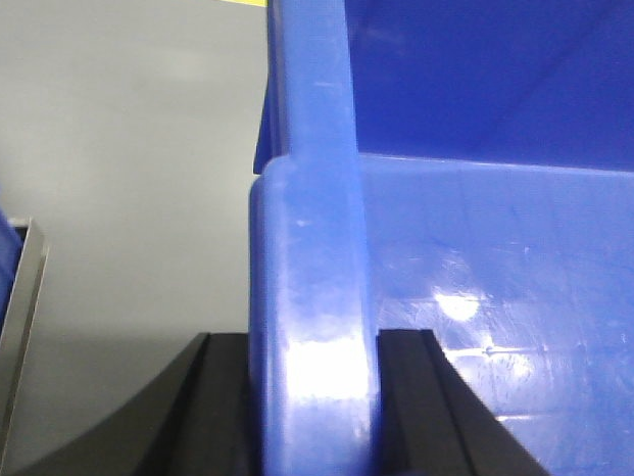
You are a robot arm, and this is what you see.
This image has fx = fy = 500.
What is the depth value of the blue bin @ (481,299)?

29.2 centimeters

what depth is pixel (577,28) at

23.1 centimeters

Can you tell how far pixel (429,454) is from the camera?

7.4 centimeters

Give me the depth of pixel (243,351).

10.1 centimeters

If you measured from the camera, would pixel (319,306) or pixel (541,454) be closer?

pixel (319,306)

